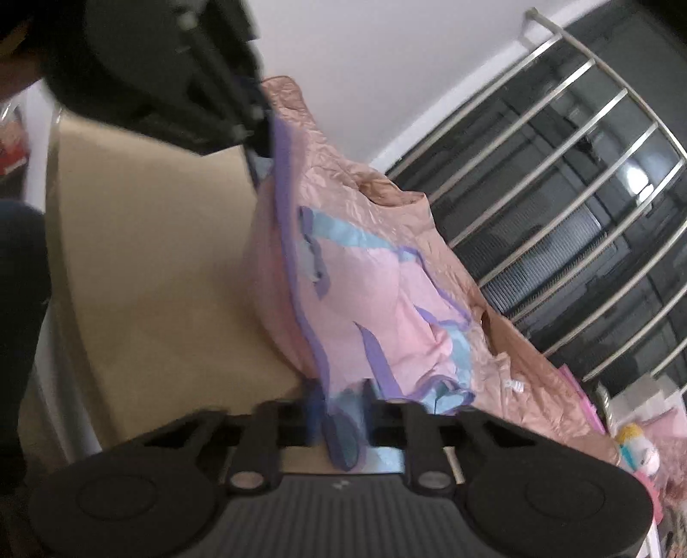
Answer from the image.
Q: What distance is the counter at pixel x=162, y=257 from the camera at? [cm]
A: 16.1 cm
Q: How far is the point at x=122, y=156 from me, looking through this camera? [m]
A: 0.181 m
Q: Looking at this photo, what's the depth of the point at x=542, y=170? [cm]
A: 67.7 cm
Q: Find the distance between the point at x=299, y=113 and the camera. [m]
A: 0.620 m
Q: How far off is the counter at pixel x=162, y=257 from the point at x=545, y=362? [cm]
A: 64.0 cm
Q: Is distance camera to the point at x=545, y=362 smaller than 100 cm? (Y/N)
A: Y
